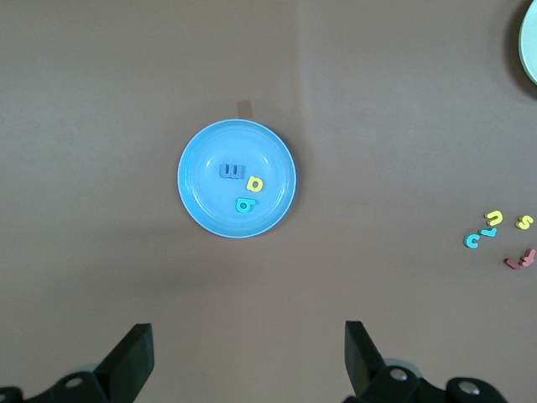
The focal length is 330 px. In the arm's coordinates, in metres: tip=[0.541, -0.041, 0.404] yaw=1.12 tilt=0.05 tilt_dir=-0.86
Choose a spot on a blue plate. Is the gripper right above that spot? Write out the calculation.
Blue plate: at (201, 206)
Going straight down, the gripper lands at: (269, 210)
Offset right in the image ≈ -0.117 m
Offset up in the image ≈ 0.009 m
Image right, in the arm's axes = (cos(yaw), sin(yaw)) = (cos(1.12), sin(1.12)) = (0.436, 0.900)
Image up, in the arm's axes = (-sin(yaw), cos(yaw)) = (-0.900, 0.436)
Move = offset right × image right + offset up × image up = -0.117 × (0.436, 0.900) + 0.009 × (-0.900, 0.436) = (-0.059, -0.101) m
Goal = tip + move = (0.541, -0.041) + (-0.059, -0.101) = (0.482, -0.142) m
Length of the move = √((-0.059)² + (-0.101)²) = 0.117 m
Lined up (within 0.02 m)? 0.117 ≥ 0.02, so no
